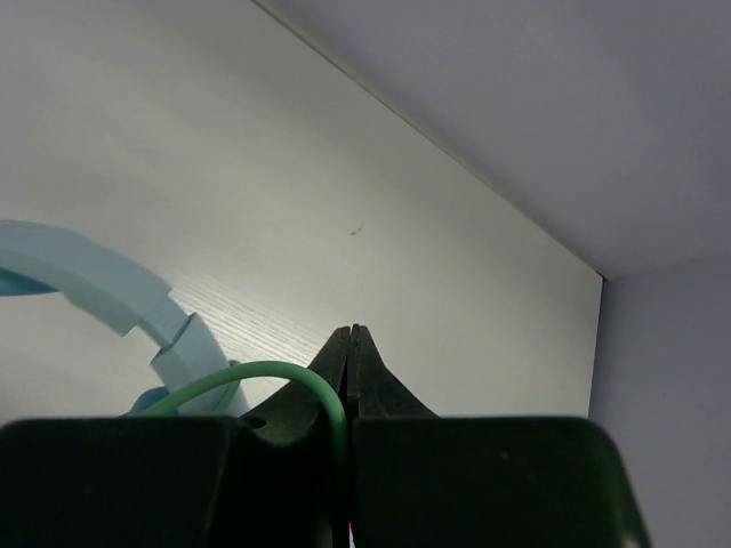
Relative to the camera, the point at column 34, row 349 sits at a depth of 337 millimetres.
Relative to the camera, the point at column 474, row 518 sits at a depth of 29 millimetres.
Relative to the camera, the point at column 628, row 396 sits at a depth of 642 millimetres.
Relative to the camera, the point at column 120, row 49 sits at a depth of 423 millimetres.
Relative to the camera, the point at column 190, row 344 sits at a depth of 175 millimetres.
Relative to the camera, the point at column 189, row 123 sits at a depth of 442 millimetres.
The point at column 165, row 31 sits 451 millimetres from the camera.
